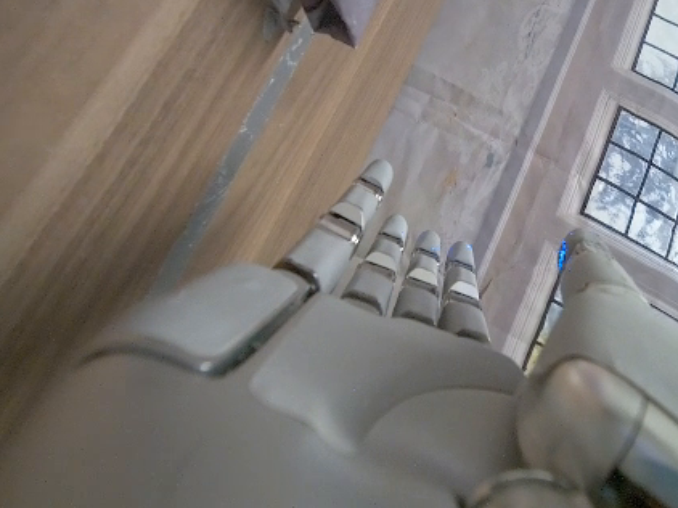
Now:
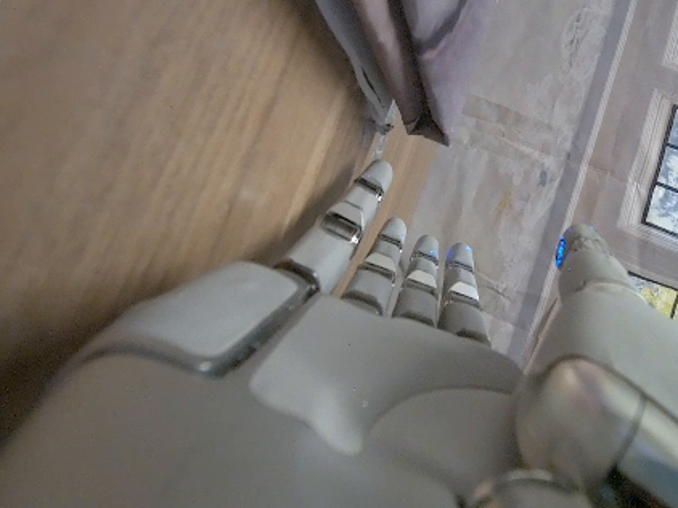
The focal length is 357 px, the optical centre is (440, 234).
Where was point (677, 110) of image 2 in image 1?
[622, 111]
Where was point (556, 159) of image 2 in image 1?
[504, 144]
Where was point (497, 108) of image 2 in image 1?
[451, 87]
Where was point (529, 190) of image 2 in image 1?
[475, 170]
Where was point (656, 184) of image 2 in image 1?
[596, 177]
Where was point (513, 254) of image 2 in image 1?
[453, 231]
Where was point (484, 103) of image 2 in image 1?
[439, 81]
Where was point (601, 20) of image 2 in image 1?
[559, 18]
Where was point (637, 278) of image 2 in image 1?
hidden
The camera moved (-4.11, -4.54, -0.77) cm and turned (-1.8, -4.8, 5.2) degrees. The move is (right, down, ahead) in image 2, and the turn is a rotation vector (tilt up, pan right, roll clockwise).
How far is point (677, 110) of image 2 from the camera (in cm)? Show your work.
In image 1: (622, 111)
Lens distortion: small, but non-square pixels can throw off triangulation
Estimated depth ≈ 49.3 cm
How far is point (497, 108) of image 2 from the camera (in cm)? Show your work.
In image 1: (451, 87)
Lens distortion: small, but non-square pixels can throw off triangulation
Estimated depth ≈ 50.3 cm
